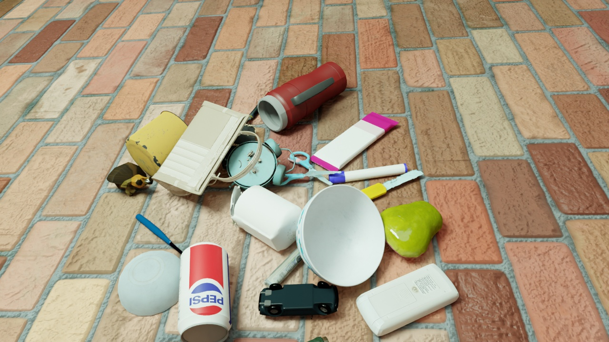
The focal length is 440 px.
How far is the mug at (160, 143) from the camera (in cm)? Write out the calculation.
Edge pixels: (177, 115), (136, 163)
Actual span across the line of sight ≈ 12.2 cm
Apparent span = sqrt((177 - 136)^2 + (163 - 115)^2) = 63 px
Depth = focal length * actual span / apparent span = 440 * 12.2 / 63 = 85.2 cm
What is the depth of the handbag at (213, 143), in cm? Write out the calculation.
Edge pixels: (236, 111), (179, 195)
Actual span across the line of sight ≈ 17.6 cm
Apparent span = sqrt((236 - 179)^2 + (195 - 111)^2) = 102 px
Depth = focal length * actual span / apparent span = 440 * 17.6 / 102 = 75.9 cm
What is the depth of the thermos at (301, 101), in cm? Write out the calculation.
Edge pixels: (261, 119), (343, 70)
Actual span across the line of sight ≈ 20.2 cm
Apparent span = sqrt((343 - 261)^2 + (119 - 70)^2) = 96 px
Depth = focal length * actual span / apparent span = 440 * 20.2 / 96 = 92.6 cm
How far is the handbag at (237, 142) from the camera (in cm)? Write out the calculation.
Edge pixels: (251, 125), (224, 169)
Actual span across the line of sight ≈ 10.3 cm
Apparent span = sqrt((251 - 224)^2 + (169 - 125)^2) = 52 px
Depth = focal length * actual span / apparent span = 440 * 10.3 / 52 = 87.2 cm
